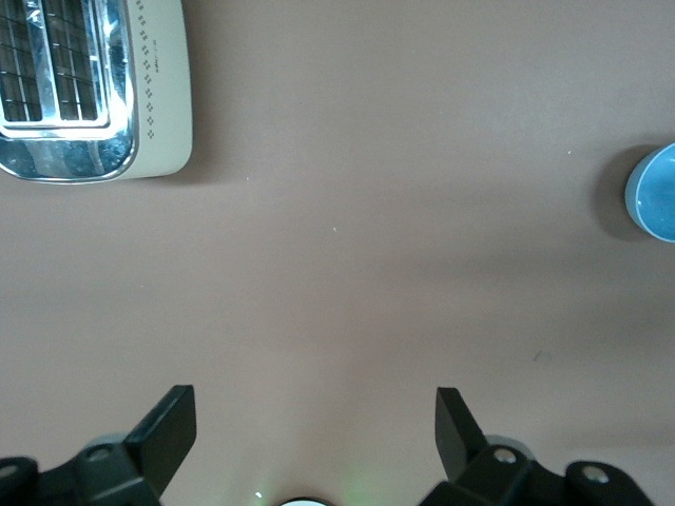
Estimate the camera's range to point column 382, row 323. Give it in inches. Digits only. 24.3
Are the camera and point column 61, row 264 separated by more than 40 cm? yep
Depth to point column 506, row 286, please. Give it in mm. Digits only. 605
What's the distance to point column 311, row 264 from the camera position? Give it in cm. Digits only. 59.6
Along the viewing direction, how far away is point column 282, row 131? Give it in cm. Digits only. 55.2
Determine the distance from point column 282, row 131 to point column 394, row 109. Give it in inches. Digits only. 6.1
